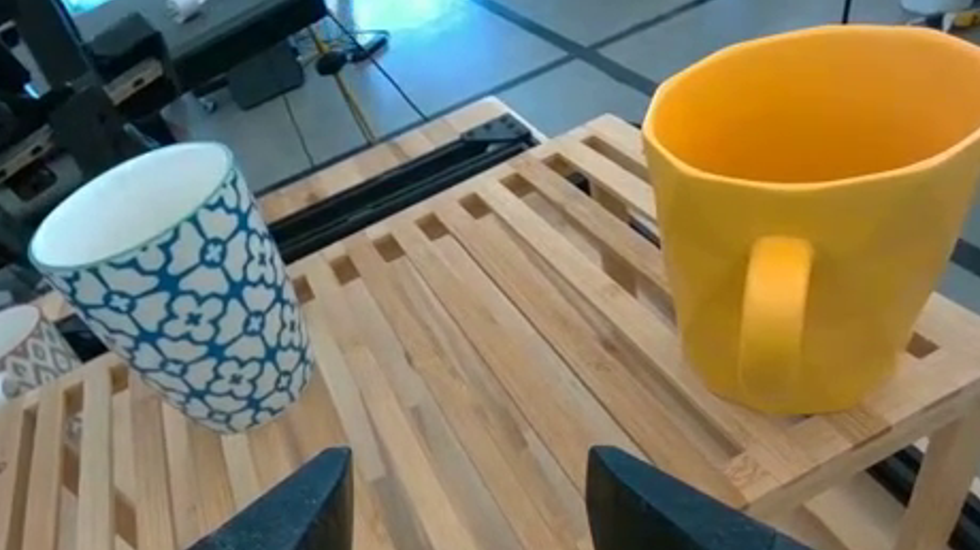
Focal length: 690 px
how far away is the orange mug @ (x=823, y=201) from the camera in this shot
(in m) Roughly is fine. I'd estimate 0.17 meters.
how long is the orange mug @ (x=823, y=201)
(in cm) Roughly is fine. Approximately 12 centimeters.
